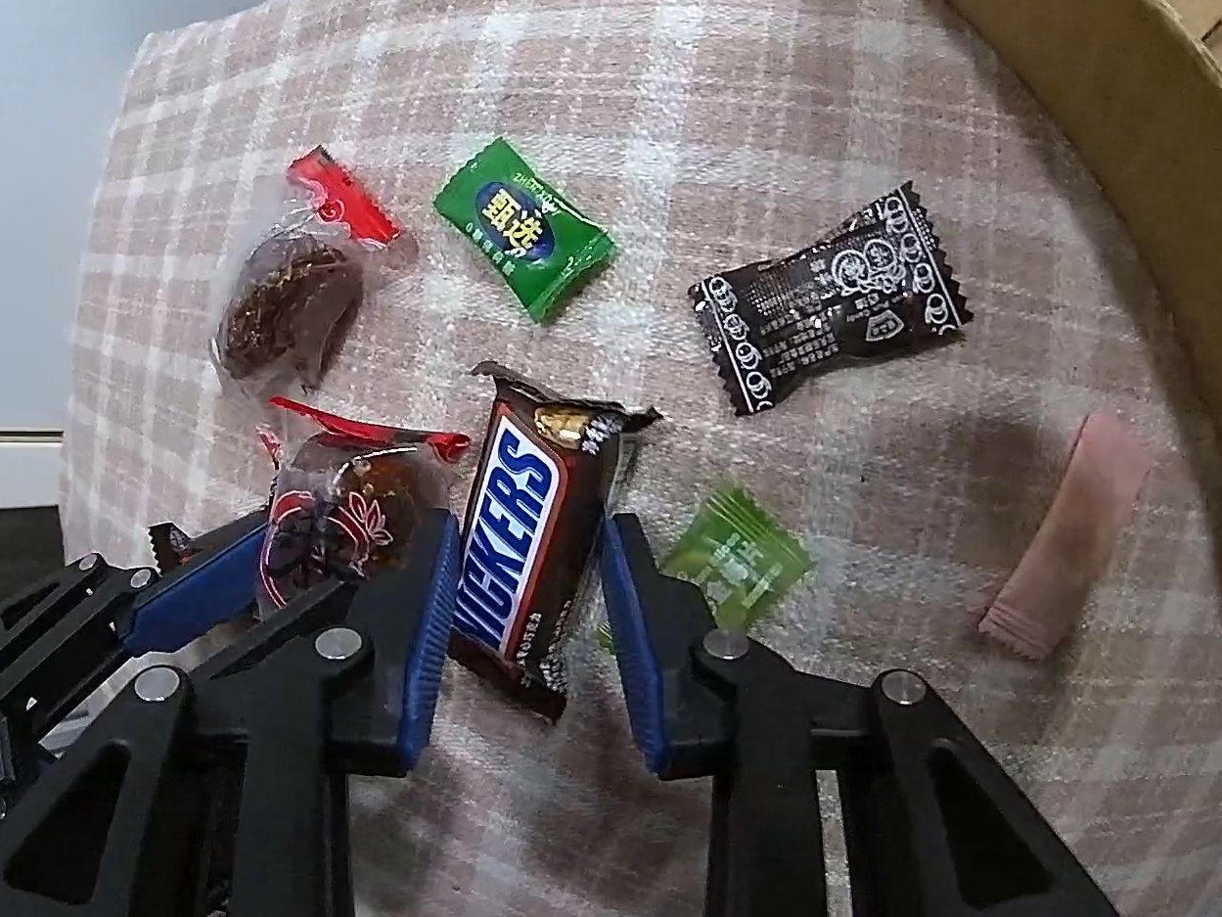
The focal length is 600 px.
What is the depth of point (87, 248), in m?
0.25
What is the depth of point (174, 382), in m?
0.20
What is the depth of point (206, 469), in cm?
19.1
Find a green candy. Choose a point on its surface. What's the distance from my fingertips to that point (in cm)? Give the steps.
Where the fingertips would meet: pixel (527, 542), depth ≈ 12.9 cm
Green candy: pixel (525, 229), depth ≈ 13.1 cm
Ahead = object depth − fingertip depth = 13.1 − 12.9 = 0.2 cm
Right of the fingertips ≈ 0.0 cm
Down from the fingertips ≈ -6.9 cm
Distance = √(ahead² + right² + down²) = √(0.2² + 0.0² + (-6.9)²) = 6.9 cm
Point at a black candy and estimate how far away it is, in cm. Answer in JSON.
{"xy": [834, 298], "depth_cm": 9.7}
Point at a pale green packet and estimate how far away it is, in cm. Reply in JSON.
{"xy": [736, 562], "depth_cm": 10.6}
